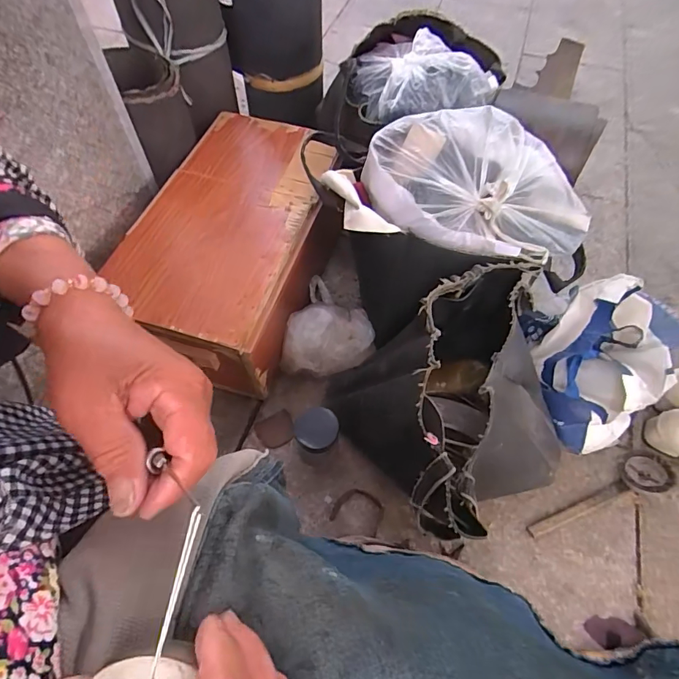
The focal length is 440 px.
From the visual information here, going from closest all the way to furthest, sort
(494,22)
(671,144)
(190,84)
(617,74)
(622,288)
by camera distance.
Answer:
1. (622,288)
2. (190,84)
3. (671,144)
4. (617,74)
5. (494,22)

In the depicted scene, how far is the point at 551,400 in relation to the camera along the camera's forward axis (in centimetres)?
63.1

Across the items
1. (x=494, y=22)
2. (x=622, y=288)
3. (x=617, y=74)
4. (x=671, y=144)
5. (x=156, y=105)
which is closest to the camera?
(x=622, y=288)

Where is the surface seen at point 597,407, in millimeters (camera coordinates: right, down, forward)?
(344, 91, 593)

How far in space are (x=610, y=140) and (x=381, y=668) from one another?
1.205 metres

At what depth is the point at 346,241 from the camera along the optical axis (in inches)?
36.06

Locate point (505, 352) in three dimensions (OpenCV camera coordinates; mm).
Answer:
(191, 15, 509)

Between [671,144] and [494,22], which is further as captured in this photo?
[494,22]

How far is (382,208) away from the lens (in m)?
0.617

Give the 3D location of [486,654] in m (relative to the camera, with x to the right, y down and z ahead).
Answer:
(0.073, 0.155, 0.219)

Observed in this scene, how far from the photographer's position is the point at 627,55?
1.216m

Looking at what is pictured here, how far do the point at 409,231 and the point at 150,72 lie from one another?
51.2cm

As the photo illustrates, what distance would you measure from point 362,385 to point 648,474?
43.8cm

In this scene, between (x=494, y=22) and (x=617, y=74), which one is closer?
(x=617, y=74)

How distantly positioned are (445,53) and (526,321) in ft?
1.417

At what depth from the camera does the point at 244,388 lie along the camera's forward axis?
0.687 meters

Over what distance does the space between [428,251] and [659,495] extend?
53.2cm

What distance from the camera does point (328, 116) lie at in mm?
912

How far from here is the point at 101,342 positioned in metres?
0.218

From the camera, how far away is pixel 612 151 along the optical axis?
101.2 centimetres

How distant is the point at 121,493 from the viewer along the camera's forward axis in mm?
204

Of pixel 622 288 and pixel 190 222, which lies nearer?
pixel 622 288

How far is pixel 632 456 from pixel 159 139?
2.879ft
